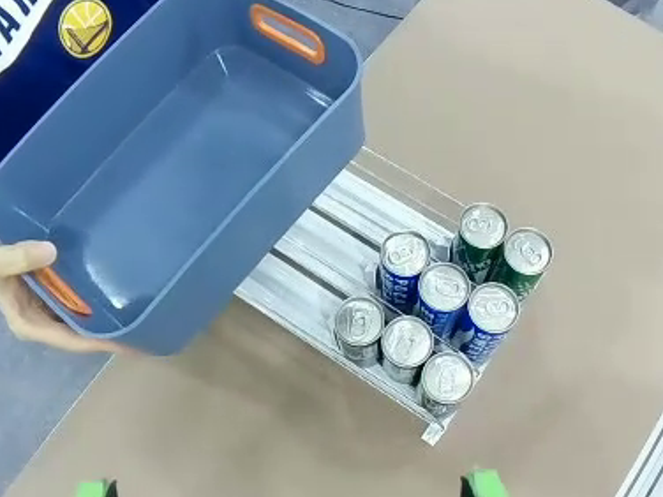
(1) Estimate the distance from the camera to the tub @ (175, 163). I need it in inches.
Solution: About 23.2 inches.
(2) Does the gap between the lens and the dispenser @ (316, 256) exceed 20 inches? Return a boolean.
Solution: True
(3) Please compute the straight-line distance between the tub @ (175, 163) and the dispenser @ (316, 256). I need it in inches.
Solution: About 10.0 inches.
(4) Can you tell how far point (304, 342) is from the camera? I need it in inches.
Solution: About 29.6 inches.
(5) Looking at this photo, what's the depth of point (610, 171)? I need it in inches.
Solution: About 32.0 inches.
(6) Point (623, 251) vs point (498, 233), which is nearer the lens?
Solution: Point (498, 233).
(7) Estimate the camera's range to point (182, 66). I need it in inches.
Solution: About 23.8 inches.
(8) Give me the range from the camera to point (350, 189). I need it in inches.
Solution: About 32.3 inches.
